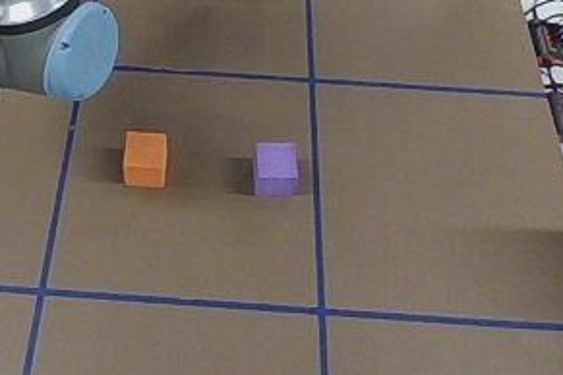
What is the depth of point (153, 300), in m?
1.010
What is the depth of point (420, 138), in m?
1.170
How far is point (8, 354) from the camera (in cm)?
97.3
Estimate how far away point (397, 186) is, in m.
1.120
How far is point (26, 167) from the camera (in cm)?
113.5
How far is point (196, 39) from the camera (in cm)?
128.6
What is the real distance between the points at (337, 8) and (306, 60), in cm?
14.3
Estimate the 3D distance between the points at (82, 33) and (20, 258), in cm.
42.2
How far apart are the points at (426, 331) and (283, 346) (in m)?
0.201
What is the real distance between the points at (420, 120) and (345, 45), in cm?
19.0
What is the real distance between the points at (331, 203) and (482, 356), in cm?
28.8
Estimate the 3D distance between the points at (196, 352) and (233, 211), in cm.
21.9
